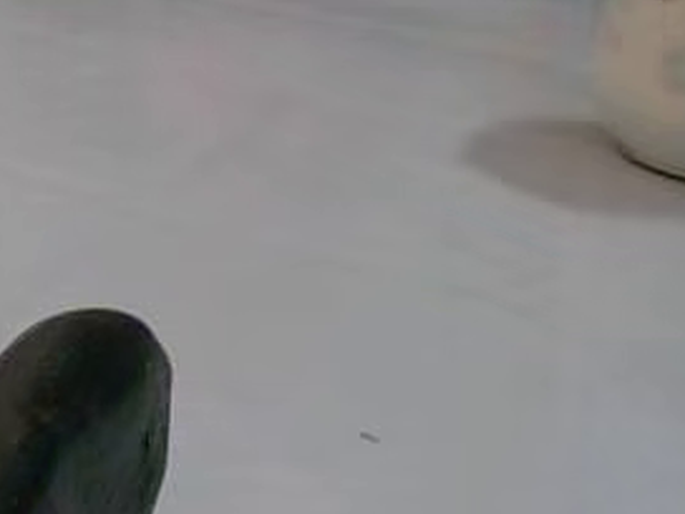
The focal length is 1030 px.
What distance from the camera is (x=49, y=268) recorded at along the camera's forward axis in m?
0.218

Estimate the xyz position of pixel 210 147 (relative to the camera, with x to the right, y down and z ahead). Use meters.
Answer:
(-0.036, -0.030, 0.293)

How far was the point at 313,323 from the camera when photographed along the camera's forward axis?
20.4 centimetres

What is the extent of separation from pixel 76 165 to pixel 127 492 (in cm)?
19.4

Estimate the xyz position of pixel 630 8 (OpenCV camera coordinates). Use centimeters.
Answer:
(8.0, -6.8, 28.1)

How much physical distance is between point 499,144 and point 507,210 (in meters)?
0.051

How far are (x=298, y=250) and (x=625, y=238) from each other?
83 millimetres

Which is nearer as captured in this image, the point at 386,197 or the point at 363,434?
the point at 363,434

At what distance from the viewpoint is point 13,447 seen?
0.073m

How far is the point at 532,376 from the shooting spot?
0.190 m

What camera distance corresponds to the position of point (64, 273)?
21.6cm

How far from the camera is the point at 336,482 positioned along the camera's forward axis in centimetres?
15.9

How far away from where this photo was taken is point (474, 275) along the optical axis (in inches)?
9.02

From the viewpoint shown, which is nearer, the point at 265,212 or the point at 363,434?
the point at 363,434

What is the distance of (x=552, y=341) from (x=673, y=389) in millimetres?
26

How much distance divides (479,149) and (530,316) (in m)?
0.104

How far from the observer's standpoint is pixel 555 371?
0.633 ft

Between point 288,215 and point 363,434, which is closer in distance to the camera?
point 363,434

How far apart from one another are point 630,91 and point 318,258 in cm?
11.3

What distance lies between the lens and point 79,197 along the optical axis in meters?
0.252

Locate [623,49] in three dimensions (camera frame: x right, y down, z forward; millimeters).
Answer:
(79, -59, 287)
